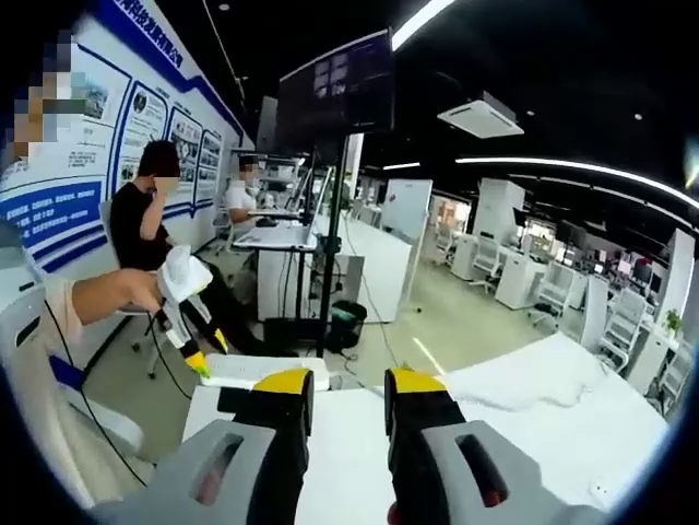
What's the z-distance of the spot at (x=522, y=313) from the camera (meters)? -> Approx. 2.66 metres.
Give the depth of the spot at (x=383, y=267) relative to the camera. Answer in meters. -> Approx. 1.90 metres.
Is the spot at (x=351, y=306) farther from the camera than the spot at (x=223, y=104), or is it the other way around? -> The spot at (x=223, y=104).
